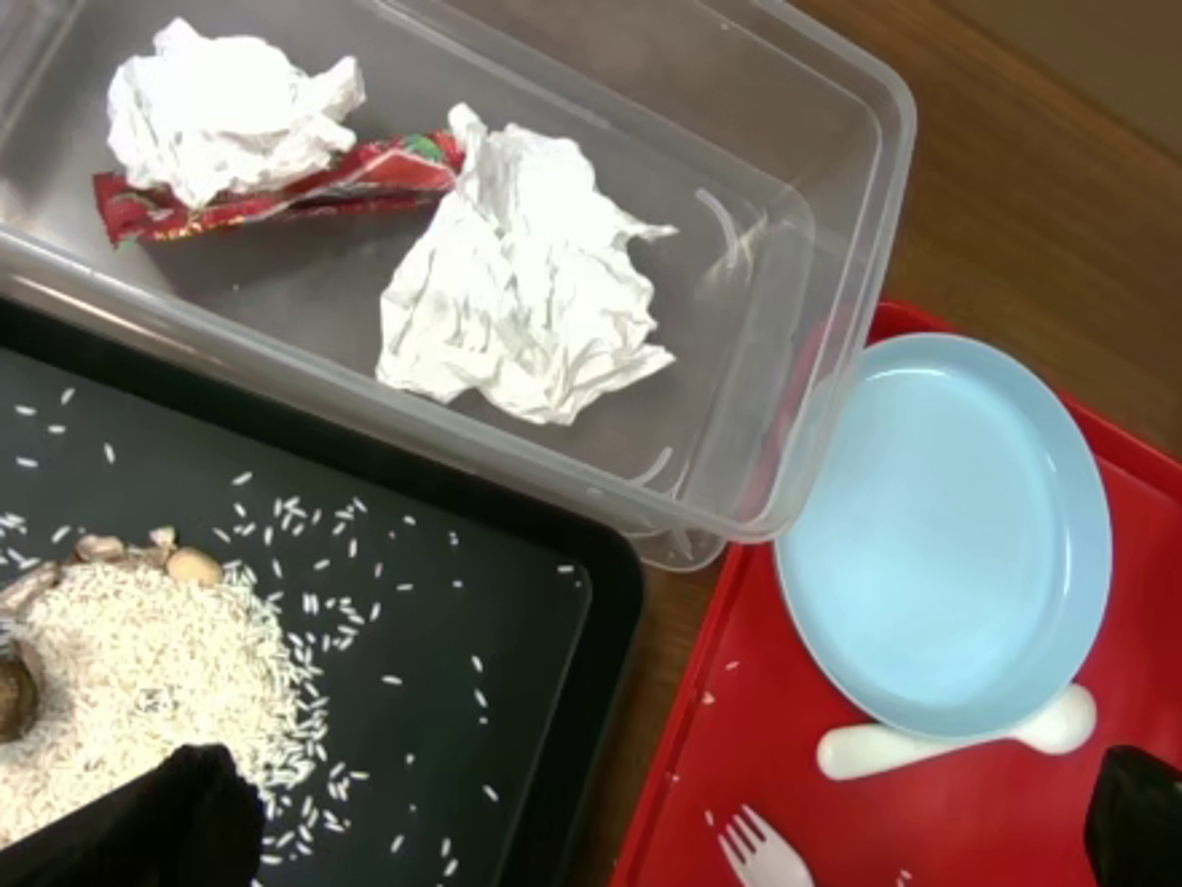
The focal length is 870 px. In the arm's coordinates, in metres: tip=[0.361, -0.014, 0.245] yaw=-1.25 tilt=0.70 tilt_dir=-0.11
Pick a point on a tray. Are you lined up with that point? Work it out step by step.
Tray: at (936, 842)
Where the gripper would land if lowered vertically: (448, 675)
Error right in the picture: about 0.220 m
Error up in the picture: about -0.075 m
Picture right, in the arm's axes = (cos(yaw), sin(yaw)) = (cos(-1.25), sin(-1.25)) = (0.315, -0.949)
Picture up, in the arm's axes = (-sin(yaw), cos(yaw)) = (0.949, 0.315)
Move = error right * picture right + error up * picture up = 0.220 * (0.315, -0.949) + (-0.075) * (0.949, 0.315) = (-0.002, -0.232) m
Goal = tip + move = (0.361, -0.014) + (-0.002, -0.232) = (0.359, -0.246) m
Length of the move = sqrt((-0.002)^2 + (-0.232)^2) = 0.232 m
Lined up (within 0.02 m)? 0.232 >= 0.02, so no
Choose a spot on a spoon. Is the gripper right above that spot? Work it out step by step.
Spoon: at (867, 748)
Where the gripper would land if lowered vertically: (448, 675)
Error right in the picture: about 0.179 m
Error up in the picture: about -0.032 m
Picture right, in the arm's axes = (cos(yaw), sin(yaw)) = (cos(-1.25), sin(-1.25)) = (0.315, -0.949)
Picture up, in the arm's axes = (-sin(yaw), cos(yaw)) = (0.949, 0.315)
Move = error right * picture right + error up * picture up = 0.179 * (0.315, -0.949) + (-0.032) * (0.949, 0.315) = (0.026, -0.180) m
Goal = tip + move = (0.361, -0.014) + (0.026, -0.180) = (0.387, -0.194) m
Length of the move = sqrt(0.026^2 + (-0.180)^2) = 0.182 m
Lined up (within 0.02 m)? 0.182 >= 0.02, so no
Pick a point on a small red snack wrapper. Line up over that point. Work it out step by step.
Small red snack wrapper: at (389, 175)
Where the gripper would land if lowered vertically: (448, 675)
Error right in the picture: about -0.035 m
Error up in the picture: about 0.184 m
Picture right, in the arm's axes = (cos(yaw), sin(yaw)) = (cos(-1.25), sin(-1.25)) = (0.315, -0.949)
Picture up, in the arm's axes = (-sin(yaw), cos(yaw)) = (0.949, 0.315)
Move = error right * picture right + error up * picture up = -0.035 * (0.315, -0.949) + 0.184 * (0.949, 0.315) = (0.164, 0.091) m
Goal = tip + move = (0.361, -0.014) + (0.164, 0.091) = (0.525, 0.077) m
Length of the move = sqrt(0.164^2 + 0.091^2) = 0.188 m
Already lined up (within 0.02 m)? 0.188 >= 0.02, so no
